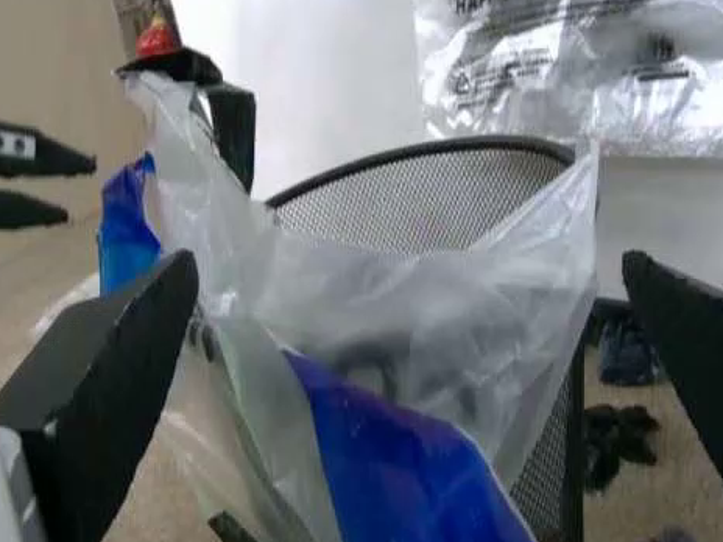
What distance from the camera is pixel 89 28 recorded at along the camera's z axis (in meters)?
2.220

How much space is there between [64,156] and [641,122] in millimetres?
442

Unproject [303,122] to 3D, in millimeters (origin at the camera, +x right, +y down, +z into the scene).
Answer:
(-97, -186, 840)

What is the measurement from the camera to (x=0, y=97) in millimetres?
2002

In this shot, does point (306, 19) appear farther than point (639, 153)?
Yes

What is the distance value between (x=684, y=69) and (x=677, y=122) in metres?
0.031

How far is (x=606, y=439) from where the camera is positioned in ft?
1.633

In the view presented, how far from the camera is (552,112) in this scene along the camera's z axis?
474 millimetres

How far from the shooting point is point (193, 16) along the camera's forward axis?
37.45 inches

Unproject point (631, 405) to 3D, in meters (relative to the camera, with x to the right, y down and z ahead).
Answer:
(0.281, 0.105, 0.528)

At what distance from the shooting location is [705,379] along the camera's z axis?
0.095m

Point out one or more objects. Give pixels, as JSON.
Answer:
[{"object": "garbage bag", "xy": [376, 349]}, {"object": "mesh trash bin", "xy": [438, 200]}]

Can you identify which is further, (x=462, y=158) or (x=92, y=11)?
(x=92, y=11)

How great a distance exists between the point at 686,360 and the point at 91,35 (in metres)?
2.611

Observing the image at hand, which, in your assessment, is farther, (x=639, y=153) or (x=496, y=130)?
(x=496, y=130)

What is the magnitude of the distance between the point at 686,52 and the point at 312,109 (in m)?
0.538

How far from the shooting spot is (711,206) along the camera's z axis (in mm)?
484

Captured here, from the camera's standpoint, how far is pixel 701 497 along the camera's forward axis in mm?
431
